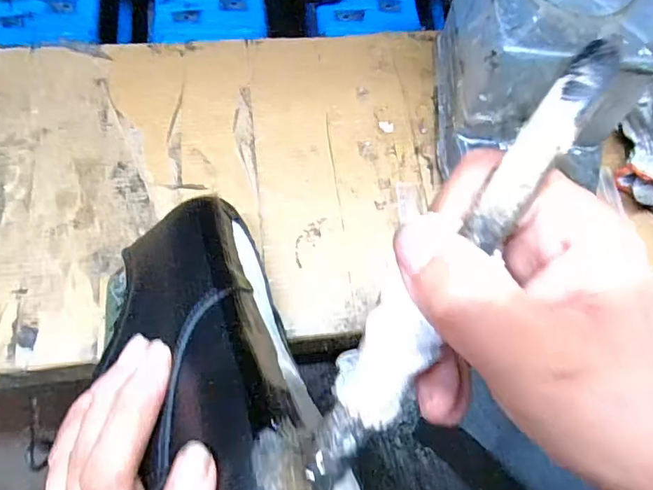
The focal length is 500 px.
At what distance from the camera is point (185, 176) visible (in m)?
0.357

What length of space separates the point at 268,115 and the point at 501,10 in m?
0.177

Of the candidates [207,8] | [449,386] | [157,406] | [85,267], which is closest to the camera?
[449,386]

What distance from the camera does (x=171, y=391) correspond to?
0.195 meters

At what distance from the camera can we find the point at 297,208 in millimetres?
351

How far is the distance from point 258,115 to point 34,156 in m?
0.155

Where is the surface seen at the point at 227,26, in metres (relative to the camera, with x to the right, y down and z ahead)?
(-0.084, -0.186, 0.442)

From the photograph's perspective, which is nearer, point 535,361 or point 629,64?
point 535,361

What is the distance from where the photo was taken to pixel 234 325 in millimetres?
208

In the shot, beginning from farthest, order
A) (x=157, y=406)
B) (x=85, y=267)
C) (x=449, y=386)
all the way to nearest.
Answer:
(x=85, y=267), (x=157, y=406), (x=449, y=386)

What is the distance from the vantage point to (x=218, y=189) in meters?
0.354

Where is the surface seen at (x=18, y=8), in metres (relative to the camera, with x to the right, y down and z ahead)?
(-0.256, -0.197, 0.440)

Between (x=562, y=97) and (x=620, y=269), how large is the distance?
0.048 meters

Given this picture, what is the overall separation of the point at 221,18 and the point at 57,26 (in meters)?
0.130

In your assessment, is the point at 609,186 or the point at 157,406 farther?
the point at 609,186

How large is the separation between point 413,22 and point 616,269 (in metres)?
0.386

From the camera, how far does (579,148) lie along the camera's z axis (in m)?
0.335

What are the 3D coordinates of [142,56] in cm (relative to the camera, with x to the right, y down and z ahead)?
(-13.8, -14.2, 39.1)

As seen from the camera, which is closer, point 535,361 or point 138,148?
point 535,361

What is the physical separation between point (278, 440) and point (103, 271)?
8.67 inches

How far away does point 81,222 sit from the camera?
0.342 m

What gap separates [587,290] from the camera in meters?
0.128

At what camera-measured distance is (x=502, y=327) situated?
11.7 centimetres
